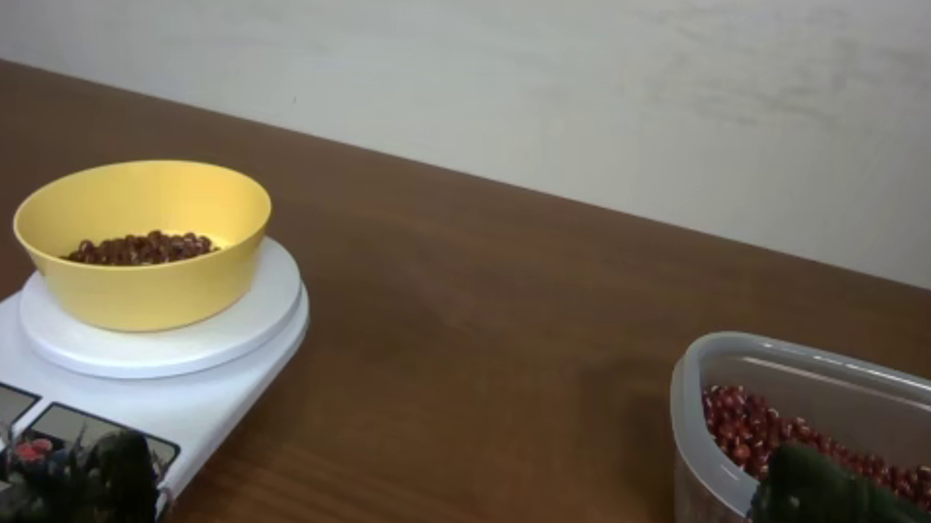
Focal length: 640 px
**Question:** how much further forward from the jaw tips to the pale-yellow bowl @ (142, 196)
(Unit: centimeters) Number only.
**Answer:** 27.3

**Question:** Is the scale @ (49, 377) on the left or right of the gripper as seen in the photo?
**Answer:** left

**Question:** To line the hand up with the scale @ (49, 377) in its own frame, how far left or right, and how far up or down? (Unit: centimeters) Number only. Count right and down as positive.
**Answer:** -19.6, 11.3

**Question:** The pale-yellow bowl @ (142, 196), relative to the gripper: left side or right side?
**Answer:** left

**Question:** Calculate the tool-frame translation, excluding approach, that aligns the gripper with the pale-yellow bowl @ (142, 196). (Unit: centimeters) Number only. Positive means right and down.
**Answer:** -19.0, 6.1

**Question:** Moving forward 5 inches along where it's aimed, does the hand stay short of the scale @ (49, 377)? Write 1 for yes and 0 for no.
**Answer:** 1

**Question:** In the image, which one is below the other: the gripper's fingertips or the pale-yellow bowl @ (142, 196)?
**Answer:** the gripper's fingertips

